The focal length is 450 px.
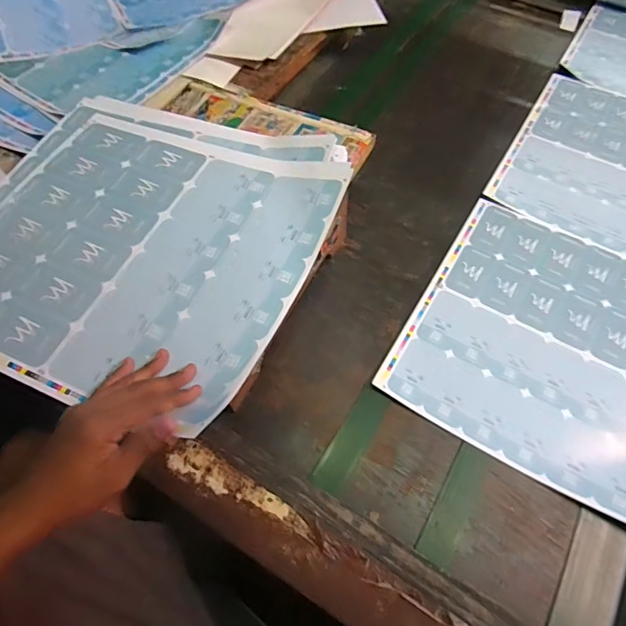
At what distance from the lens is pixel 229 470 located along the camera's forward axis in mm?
549

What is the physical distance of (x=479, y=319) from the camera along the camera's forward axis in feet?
2.176

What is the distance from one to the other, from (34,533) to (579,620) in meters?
0.539

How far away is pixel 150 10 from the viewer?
88.8cm

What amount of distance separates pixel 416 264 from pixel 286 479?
0.378 meters

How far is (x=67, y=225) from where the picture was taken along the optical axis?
54.8 cm

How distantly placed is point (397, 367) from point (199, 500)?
0.302 metres

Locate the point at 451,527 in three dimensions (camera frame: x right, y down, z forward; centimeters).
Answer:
(16.3, 25.3, 52.9)

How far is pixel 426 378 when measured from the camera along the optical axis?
616 millimetres

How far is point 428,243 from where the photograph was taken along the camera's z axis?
732 mm

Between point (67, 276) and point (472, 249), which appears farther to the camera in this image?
point (472, 249)

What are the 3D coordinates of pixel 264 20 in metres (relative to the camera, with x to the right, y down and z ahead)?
(-0.086, -0.525, 0.822)

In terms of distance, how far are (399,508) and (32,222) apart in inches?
22.03

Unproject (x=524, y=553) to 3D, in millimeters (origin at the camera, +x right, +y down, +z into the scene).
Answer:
(242, 275, 514)

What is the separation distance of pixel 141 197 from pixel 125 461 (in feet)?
1.122

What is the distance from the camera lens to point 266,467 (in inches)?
21.78

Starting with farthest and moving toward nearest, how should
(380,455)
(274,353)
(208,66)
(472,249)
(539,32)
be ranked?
(539,32) > (208,66) > (472,249) > (274,353) > (380,455)

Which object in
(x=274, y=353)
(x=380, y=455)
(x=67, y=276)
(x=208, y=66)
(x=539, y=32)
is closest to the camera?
(x=67, y=276)

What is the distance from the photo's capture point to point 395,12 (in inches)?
40.17

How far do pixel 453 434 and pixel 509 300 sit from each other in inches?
9.03

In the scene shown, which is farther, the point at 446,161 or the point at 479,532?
the point at 446,161

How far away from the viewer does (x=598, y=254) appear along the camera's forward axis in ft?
2.326

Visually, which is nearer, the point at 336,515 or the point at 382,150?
the point at 336,515
